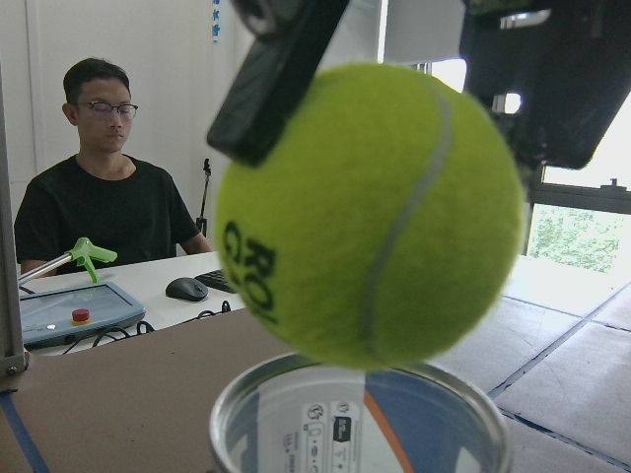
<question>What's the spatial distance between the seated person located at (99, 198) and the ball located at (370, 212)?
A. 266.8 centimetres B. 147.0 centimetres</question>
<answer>B.</answer>
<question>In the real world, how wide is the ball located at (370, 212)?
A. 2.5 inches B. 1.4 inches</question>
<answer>A.</answer>
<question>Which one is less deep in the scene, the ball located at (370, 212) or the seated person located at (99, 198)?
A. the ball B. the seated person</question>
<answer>A.</answer>
